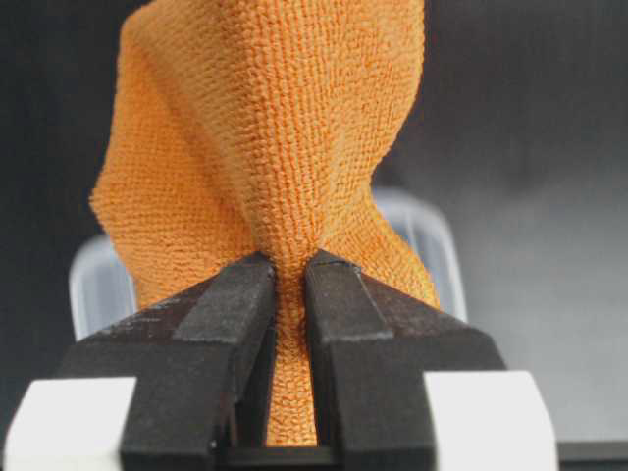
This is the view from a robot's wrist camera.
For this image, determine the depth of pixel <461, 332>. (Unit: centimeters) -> 9.5 cm
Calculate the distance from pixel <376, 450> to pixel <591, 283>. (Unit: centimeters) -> 37.0 cm
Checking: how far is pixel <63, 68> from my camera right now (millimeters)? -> 375 mm
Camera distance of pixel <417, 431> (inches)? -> 2.9 in
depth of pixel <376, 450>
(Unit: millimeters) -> 72 mm
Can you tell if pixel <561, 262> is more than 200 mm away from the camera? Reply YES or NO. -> YES
